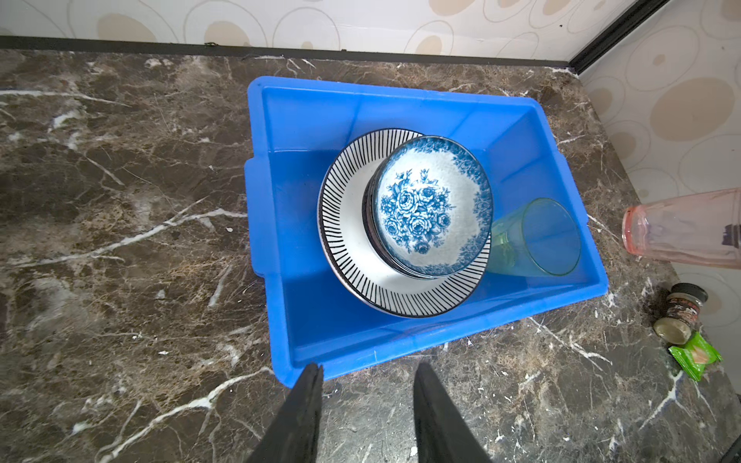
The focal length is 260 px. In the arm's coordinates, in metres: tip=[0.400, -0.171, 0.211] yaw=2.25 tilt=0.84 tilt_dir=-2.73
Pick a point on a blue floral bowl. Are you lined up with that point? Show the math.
Blue floral bowl: pixel (428, 203)
Where the gripper would land if lowered vertically: (312, 349)
Gap right in the image ≈ 0.107 m
Gap up in the image ≈ 0.134 m
Image right, in the arm's axes = (cos(yaw), sin(yaw)) = (cos(2.25), sin(2.25)) = (-0.628, 0.778)
Image up, in the arm's axes = (-sin(yaw), cos(yaw)) = (-0.778, -0.628)
Move = gap right × image right + gap up × image up = 0.107 × (-0.628, 0.778) + 0.134 × (-0.778, -0.628) = (-0.171, -0.001) m
New position = tip + move = (0.400, -0.171) + (-0.171, -0.001) = (0.229, -0.172) m
Length of the move = √((-0.171)² + (-0.001)²) = 0.171 m
Lined up (within 0.02 m)? 0.171 ≥ 0.02, so no
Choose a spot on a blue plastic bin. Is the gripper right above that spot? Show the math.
Blue plastic bin: pixel (307, 116)
Where the gripper would land if lowered vertically: (312, 349)
Gap right in the image ≈ -0.024 m
Gap up in the image ≈ 0.217 m
Image right, in the arm's axes = (cos(yaw), sin(yaw)) = (cos(2.25), sin(2.25)) = (-0.628, 0.778)
Image up, in the arm's axes = (-sin(yaw), cos(yaw)) = (-0.778, -0.628)
Move = gap right × image right + gap up × image up = -0.024 × (-0.628, 0.778) + 0.217 × (-0.778, -0.628) = (-0.154, -0.155) m
New position = tip + move = (0.400, -0.171) + (-0.154, -0.155) = (0.246, -0.326) m
Length of the move = √((-0.154)² + (-0.155)²) = 0.218 m
Lined up (within 0.02 m)? 0.218 ≥ 0.02, so no
